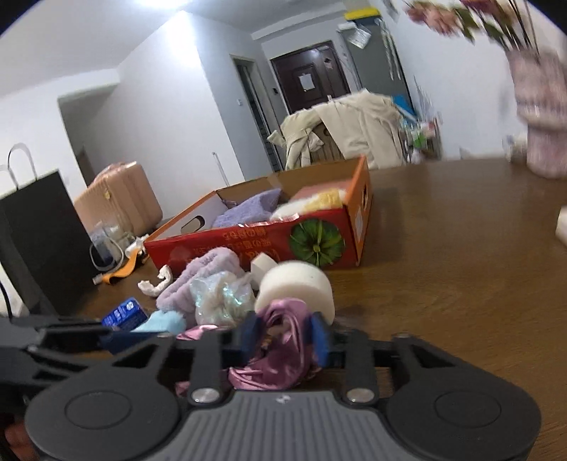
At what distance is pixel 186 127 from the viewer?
2653 mm

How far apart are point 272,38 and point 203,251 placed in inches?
192.03

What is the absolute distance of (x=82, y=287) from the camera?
1.722 feet

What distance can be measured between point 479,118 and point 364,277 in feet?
3.243

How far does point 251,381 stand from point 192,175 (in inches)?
128.05

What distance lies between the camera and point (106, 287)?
49.4 cm

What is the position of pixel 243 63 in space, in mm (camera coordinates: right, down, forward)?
(-612, -2856, 3120)

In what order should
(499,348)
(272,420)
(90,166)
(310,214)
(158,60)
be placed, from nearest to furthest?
(272,420), (499,348), (310,214), (158,60), (90,166)

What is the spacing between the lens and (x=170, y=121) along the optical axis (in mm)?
2651

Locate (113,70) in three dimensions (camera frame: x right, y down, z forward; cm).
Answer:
(-236.1, -254.7, 235.0)

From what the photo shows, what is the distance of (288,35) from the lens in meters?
3.321

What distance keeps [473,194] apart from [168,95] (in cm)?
324.8

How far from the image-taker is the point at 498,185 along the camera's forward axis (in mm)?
313

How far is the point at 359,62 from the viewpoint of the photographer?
2140 millimetres

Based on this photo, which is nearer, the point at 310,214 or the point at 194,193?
the point at 310,214

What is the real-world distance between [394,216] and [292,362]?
0.909 ft

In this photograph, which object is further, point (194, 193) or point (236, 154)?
point (194, 193)

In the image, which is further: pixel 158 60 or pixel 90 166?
pixel 90 166

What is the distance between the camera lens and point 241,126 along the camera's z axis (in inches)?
114.16

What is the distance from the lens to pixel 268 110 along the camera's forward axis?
12.059ft

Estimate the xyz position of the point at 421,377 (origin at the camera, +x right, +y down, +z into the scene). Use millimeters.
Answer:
(37, 33, 60)

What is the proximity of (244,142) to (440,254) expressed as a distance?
309.9 centimetres

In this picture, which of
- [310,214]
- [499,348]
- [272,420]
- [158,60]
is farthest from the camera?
[158,60]
